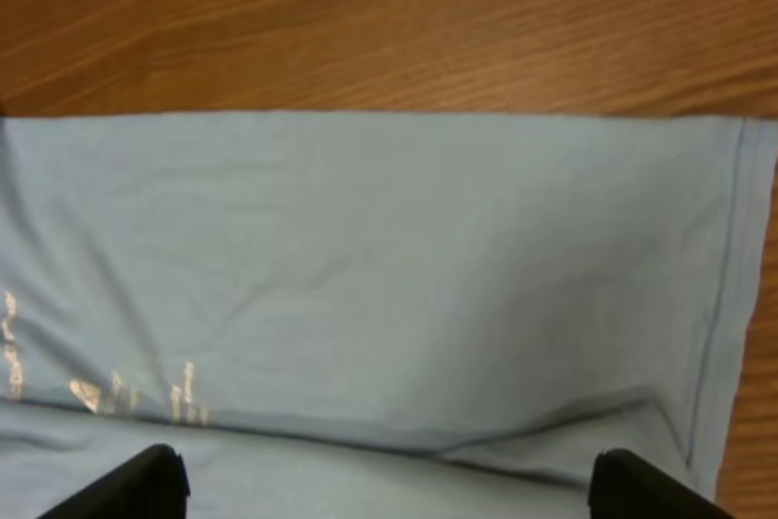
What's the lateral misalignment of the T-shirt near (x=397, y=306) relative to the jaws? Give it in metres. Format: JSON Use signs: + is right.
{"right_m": 0.004}
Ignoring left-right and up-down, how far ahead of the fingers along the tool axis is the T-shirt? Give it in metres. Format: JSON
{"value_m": 0.181}
